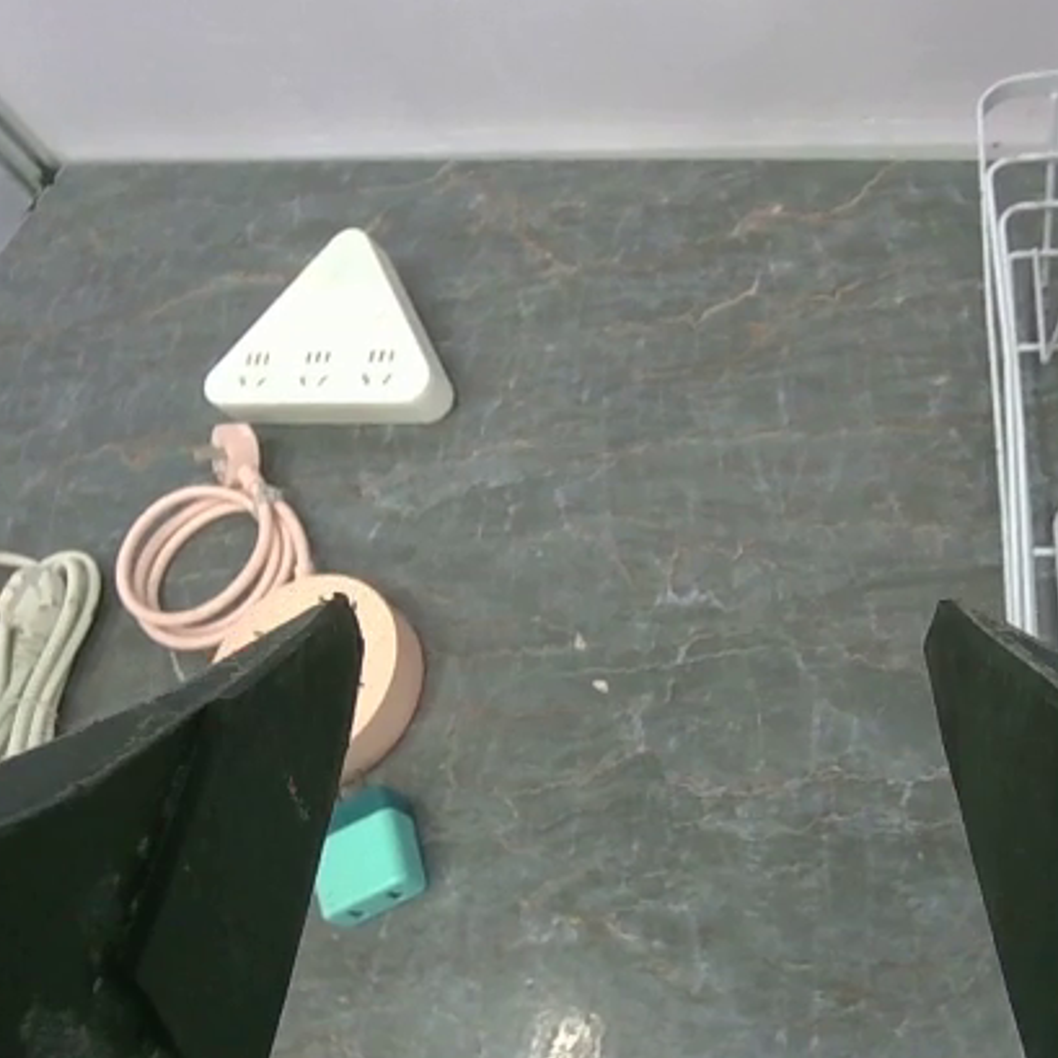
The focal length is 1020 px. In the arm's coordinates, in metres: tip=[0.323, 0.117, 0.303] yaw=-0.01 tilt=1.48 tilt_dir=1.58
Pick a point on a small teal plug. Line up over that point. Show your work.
Small teal plug: pixel (371, 873)
Where the gripper would land: (840, 973)
Gap right in the image ~ -0.184 m
Gap up in the image ~ 0.042 m
Image right, in the arm's axes = (cos(yaw), sin(yaw)) = (cos(-0.01), sin(-0.01)) = (1.000, -0.010)
Image up, in the arm's axes = (-sin(yaw), cos(yaw)) = (0.010, 1.000)
Move = gap right * image right + gap up * image up = -0.184 * (1.000, -0.010) + 0.042 * (0.010, 1.000) = (-0.184, 0.044) m
New position = tip + move = (0.323, 0.117) + (-0.184, 0.044) = (0.139, 0.161) m
Distance to move = sqrt((-0.184)**2 + 0.044**2) = 0.189 m
Lined up to begin with (within 0.02 m)? 0.189 >= 0.02, so no
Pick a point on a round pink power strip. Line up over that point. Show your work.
Round pink power strip: pixel (389, 686)
Where the gripper would land: (840, 973)
Gap right in the image ~ -0.186 m
Gap up in the image ~ 0.123 m
Image right, in the arm's axes = (cos(yaw), sin(yaw)) = (cos(-0.01), sin(-0.01)) = (1.000, -0.010)
Image up, in the arm's axes = (-sin(yaw), cos(yaw)) = (0.010, 1.000)
Move = gap right * image right + gap up * image up = -0.186 * (1.000, -0.010) + 0.123 * (0.010, 1.000) = (-0.185, 0.125) m
New position = tip + move = (0.323, 0.117) + (-0.185, 0.125) = (0.138, 0.242) m
Distance to move = sqrt((-0.185)**2 + 0.125**2) = 0.223 m
Lined up to begin with (within 0.02 m)? 0.223 >= 0.02, so no
